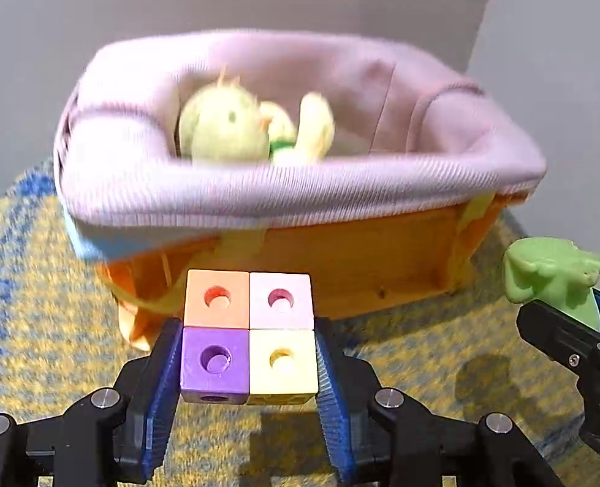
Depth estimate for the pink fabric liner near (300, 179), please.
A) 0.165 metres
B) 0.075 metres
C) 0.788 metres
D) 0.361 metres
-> A
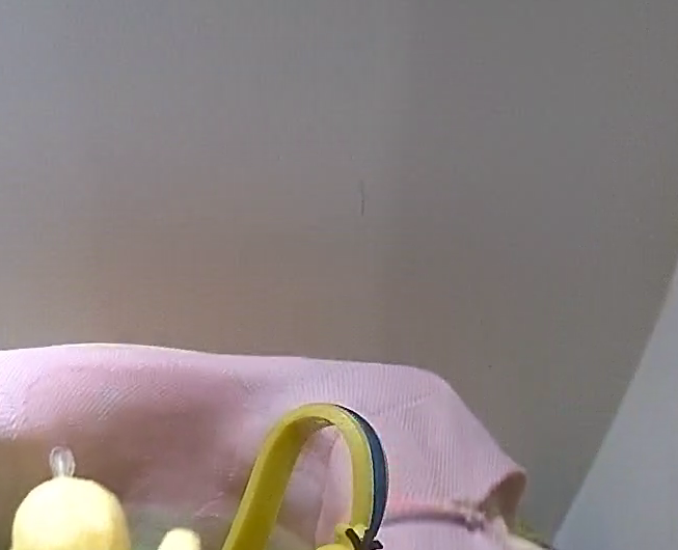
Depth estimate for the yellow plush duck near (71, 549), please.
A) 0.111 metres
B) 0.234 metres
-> B
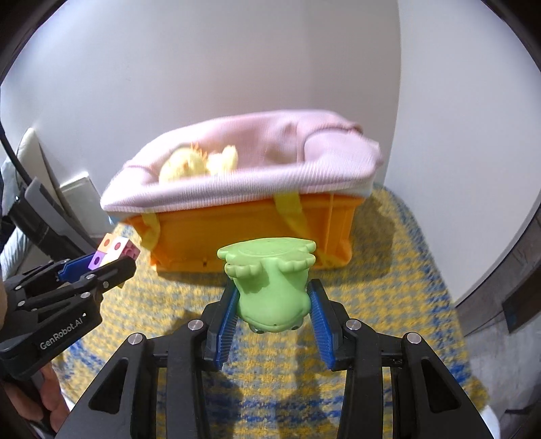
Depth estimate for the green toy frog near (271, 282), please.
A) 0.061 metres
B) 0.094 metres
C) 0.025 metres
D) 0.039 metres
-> B
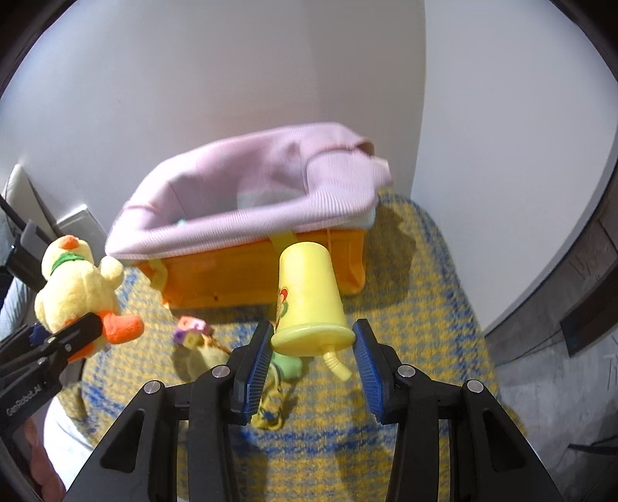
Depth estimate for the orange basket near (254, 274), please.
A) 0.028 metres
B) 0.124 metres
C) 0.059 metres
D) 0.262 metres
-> D
